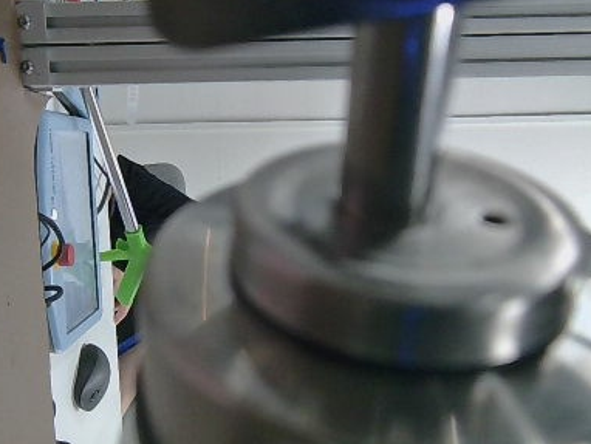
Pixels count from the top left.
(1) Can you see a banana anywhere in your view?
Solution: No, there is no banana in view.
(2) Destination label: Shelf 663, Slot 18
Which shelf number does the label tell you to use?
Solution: The label says to use shelf 663.
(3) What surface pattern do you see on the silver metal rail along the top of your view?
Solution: long straight grooves
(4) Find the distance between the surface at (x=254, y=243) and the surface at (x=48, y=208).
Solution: 0.749 m
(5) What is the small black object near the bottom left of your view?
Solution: It is a computer mouse.
